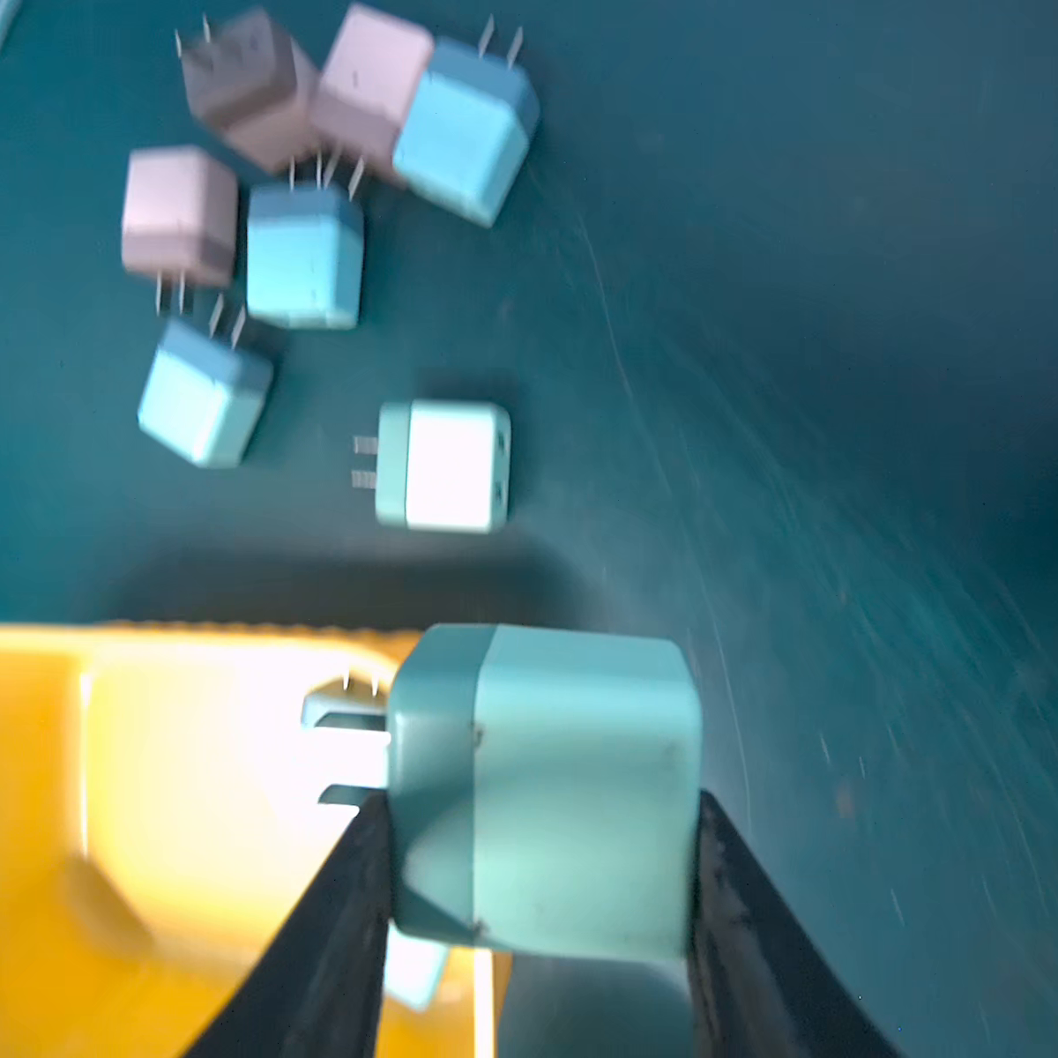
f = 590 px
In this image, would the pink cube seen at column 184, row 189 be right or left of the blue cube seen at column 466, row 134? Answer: Left
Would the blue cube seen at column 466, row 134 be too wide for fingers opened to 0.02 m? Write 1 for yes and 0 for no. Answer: 1
